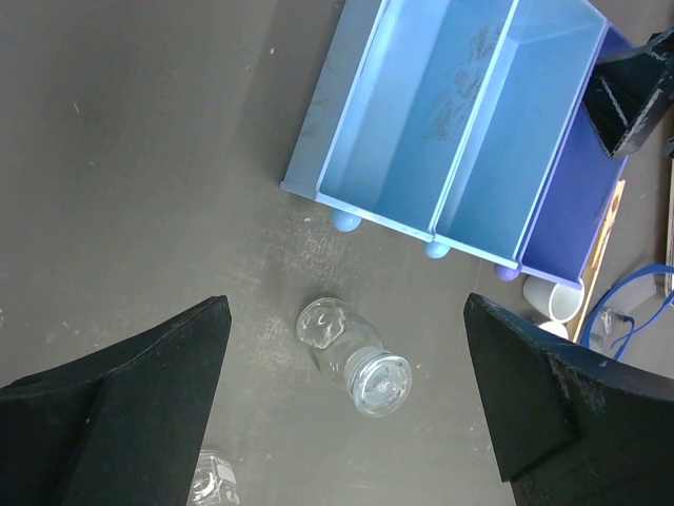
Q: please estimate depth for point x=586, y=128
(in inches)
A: 13.0 in
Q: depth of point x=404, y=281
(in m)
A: 0.330 m
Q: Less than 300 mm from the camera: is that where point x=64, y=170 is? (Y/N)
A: Y
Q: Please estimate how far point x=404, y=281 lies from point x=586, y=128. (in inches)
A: 7.6 in
